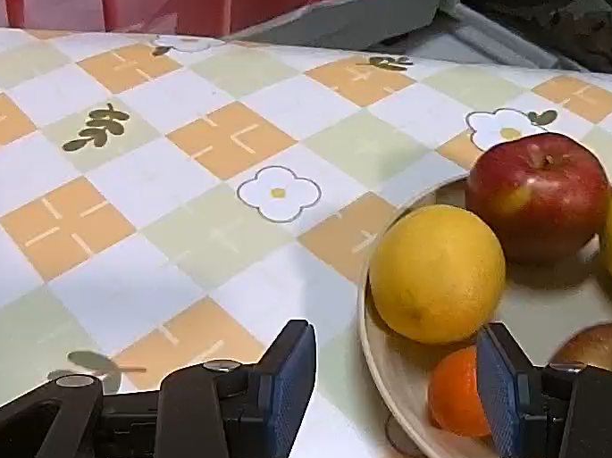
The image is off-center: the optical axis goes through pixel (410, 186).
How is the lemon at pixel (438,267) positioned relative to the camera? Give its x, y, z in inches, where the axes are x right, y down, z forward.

(0.7, 1.3, 10.3)

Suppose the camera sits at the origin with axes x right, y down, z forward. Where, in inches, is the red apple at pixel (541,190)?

(2.6, 0.2, 11.6)

